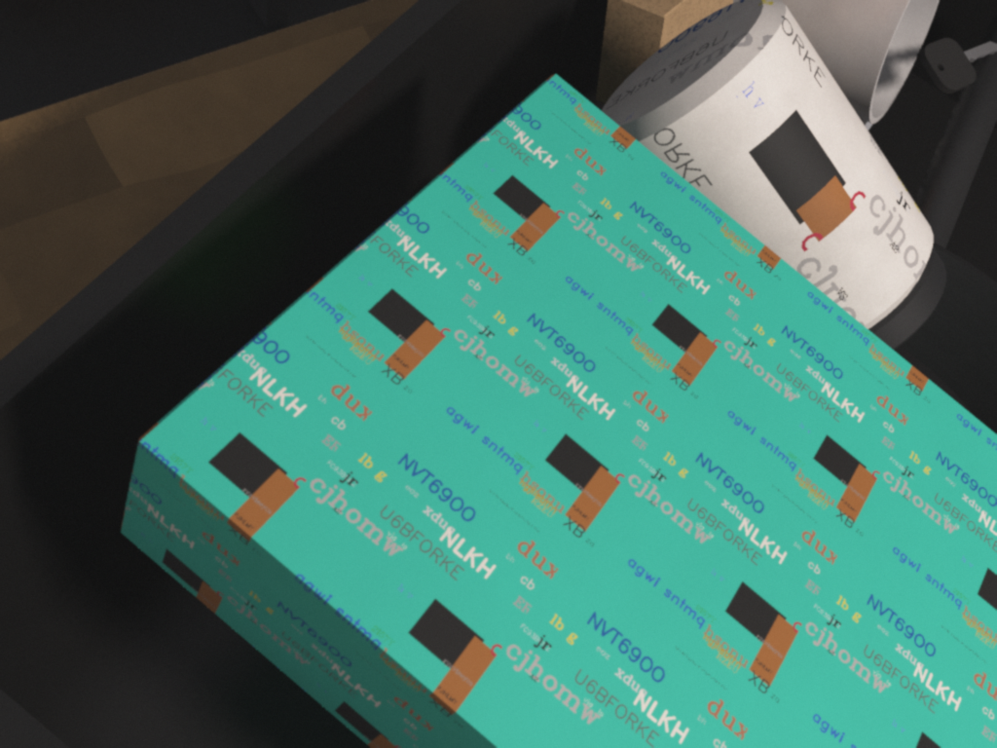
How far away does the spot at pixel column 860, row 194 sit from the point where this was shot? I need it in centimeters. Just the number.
41.7
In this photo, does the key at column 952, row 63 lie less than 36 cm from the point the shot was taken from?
no
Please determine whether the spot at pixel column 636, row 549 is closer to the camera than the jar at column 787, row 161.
yes
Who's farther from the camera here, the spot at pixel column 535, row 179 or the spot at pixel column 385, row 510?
spot at pixel column 535, row 179
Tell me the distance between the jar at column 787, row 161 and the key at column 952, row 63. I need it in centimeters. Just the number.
20.9
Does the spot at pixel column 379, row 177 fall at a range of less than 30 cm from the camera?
no
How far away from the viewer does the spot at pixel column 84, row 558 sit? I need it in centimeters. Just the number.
44.8
